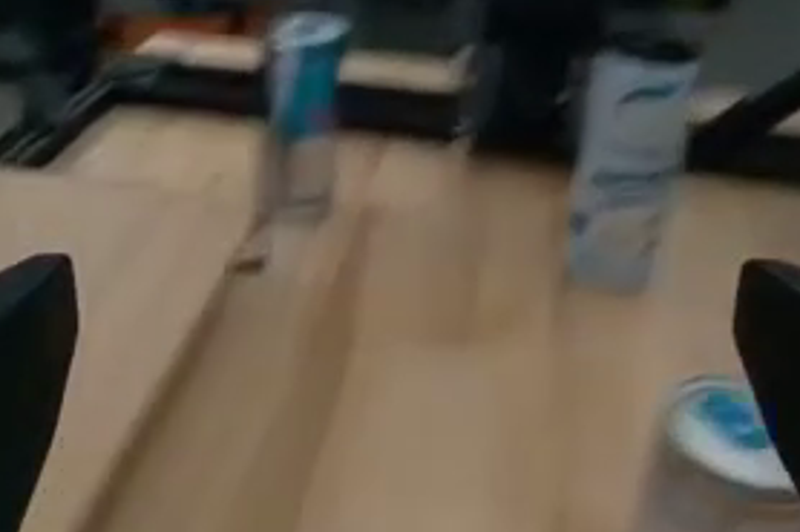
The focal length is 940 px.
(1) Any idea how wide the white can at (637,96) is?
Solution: 5.7 cm
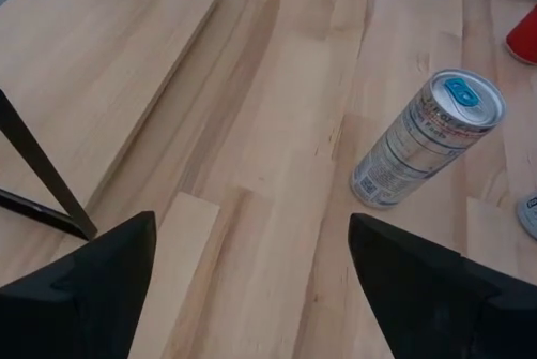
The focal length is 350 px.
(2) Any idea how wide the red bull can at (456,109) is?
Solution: 5.1 cm
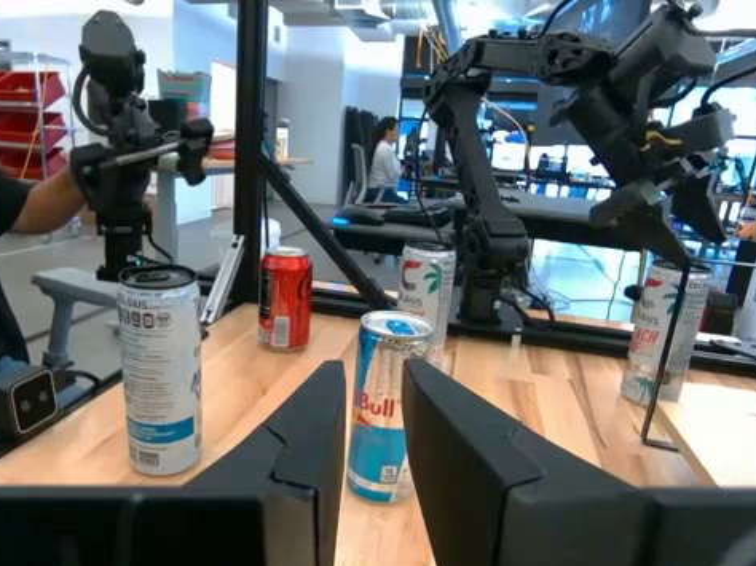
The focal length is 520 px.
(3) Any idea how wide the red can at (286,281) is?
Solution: 5.9 cm
